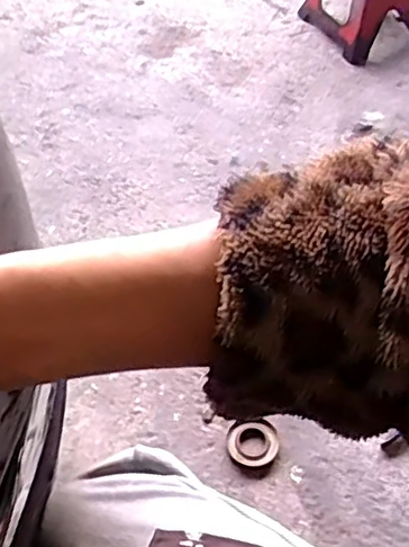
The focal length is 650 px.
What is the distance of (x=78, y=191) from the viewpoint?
1.271 meters

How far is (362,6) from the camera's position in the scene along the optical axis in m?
1.423

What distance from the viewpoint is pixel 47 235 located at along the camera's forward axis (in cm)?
120.2

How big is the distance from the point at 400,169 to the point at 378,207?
1.9 centimetres

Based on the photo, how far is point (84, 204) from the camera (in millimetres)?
1251

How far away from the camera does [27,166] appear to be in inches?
51.79

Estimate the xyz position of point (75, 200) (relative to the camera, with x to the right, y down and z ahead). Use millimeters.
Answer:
(-248, -140, 1257)

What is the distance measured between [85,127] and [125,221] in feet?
0.986

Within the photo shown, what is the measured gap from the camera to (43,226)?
3.980 ft

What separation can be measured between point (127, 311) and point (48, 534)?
42.9 centimetres

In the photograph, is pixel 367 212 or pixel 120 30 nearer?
pixel 367 212

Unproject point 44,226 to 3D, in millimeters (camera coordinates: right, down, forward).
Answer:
(-297, -87, 1212)

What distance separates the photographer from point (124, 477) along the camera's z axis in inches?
25.06

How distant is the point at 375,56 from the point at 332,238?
139.7cm

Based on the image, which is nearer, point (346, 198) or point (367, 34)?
point (346, 198)

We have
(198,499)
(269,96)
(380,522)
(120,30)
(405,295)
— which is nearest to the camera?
(405,295)

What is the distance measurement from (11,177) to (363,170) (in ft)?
1.300

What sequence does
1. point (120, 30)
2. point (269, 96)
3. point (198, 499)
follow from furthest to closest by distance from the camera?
1. point (120, 30)
2. point (269, 96)
3. point (198, 499)

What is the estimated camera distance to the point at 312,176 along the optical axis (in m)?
0.293

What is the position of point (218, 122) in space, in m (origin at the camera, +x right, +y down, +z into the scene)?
(0.031, -0.328, 1.403)

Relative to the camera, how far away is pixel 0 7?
5.541ft

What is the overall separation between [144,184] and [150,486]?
775 mm
